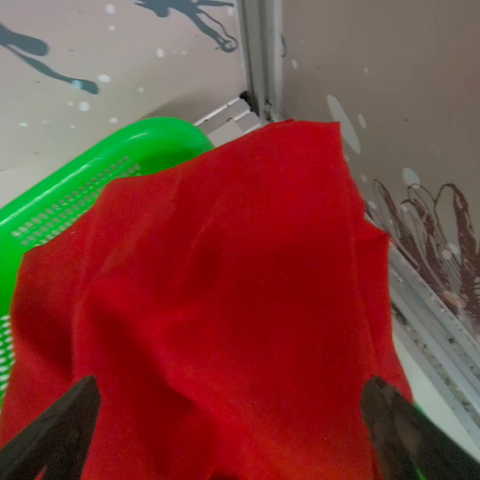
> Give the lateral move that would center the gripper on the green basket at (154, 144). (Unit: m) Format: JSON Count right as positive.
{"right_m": -0.071}
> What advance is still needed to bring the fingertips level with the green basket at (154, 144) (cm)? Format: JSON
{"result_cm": 20.9}
